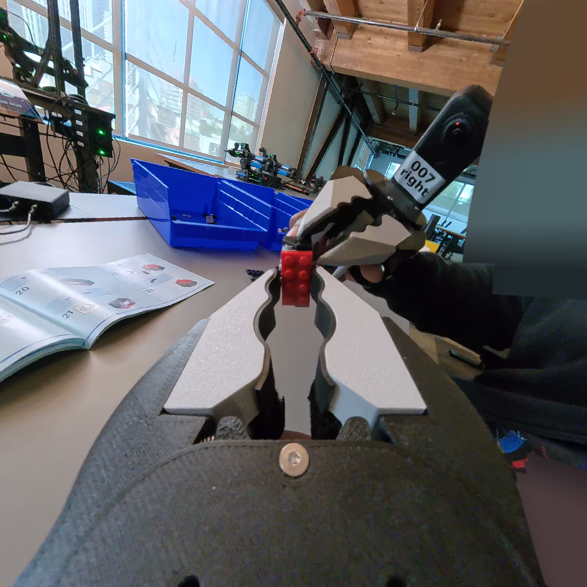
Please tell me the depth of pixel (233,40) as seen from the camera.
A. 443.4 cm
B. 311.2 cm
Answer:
B. 311.2 cm
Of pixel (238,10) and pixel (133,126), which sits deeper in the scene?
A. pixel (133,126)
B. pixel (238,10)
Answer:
B. pixel (238,10)
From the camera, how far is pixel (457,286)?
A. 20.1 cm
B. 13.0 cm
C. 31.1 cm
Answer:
C. 31.1 cm
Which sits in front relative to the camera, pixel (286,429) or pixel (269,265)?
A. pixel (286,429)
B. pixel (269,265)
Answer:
A. pixel (286,429)
